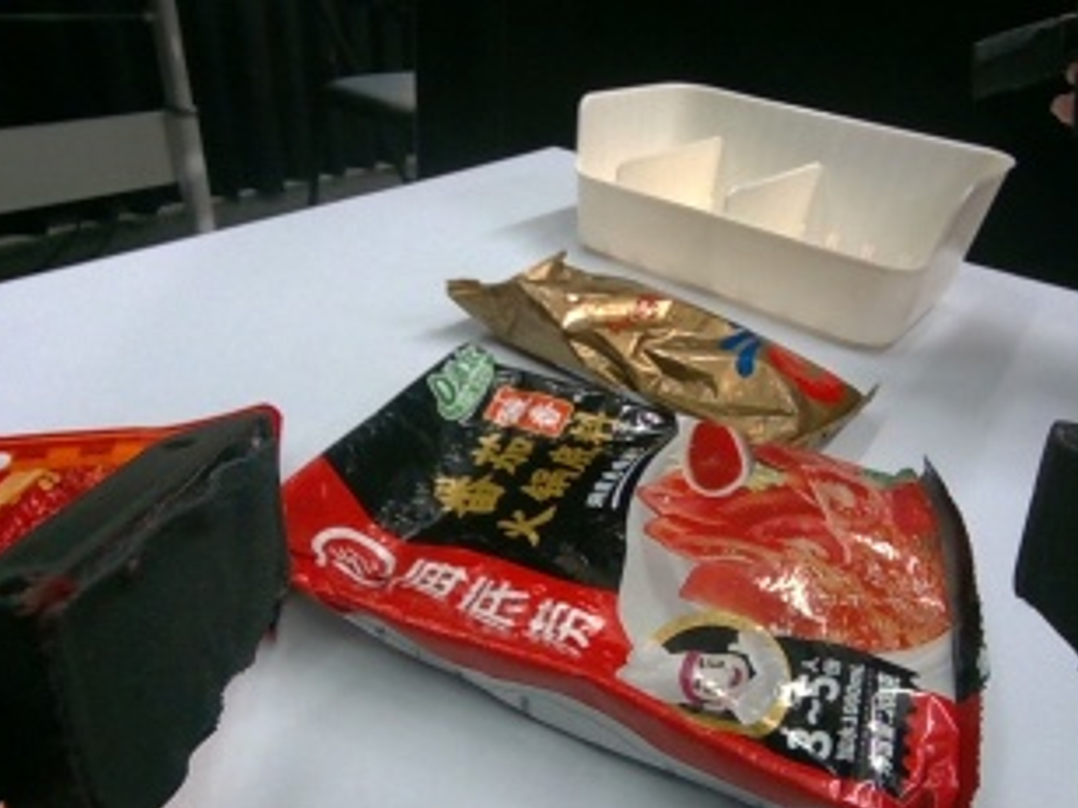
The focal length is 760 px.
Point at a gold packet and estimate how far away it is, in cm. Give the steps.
Pixel: (582, 320)
Edges: (498, 283), (845, 422)
Span in pixels = √((845 − 498)² + (422 − 283)²) = 374 px
Physical span ≈ 17.0 cm
Depth = focal length × physical span / span in pixels = 760 × 17.0 / 374 = 34.5 cm
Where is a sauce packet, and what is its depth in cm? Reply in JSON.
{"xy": [733, 627], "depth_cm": 19.7}
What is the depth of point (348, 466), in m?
0.24
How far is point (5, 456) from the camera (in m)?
0.25
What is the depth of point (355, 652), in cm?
21.5
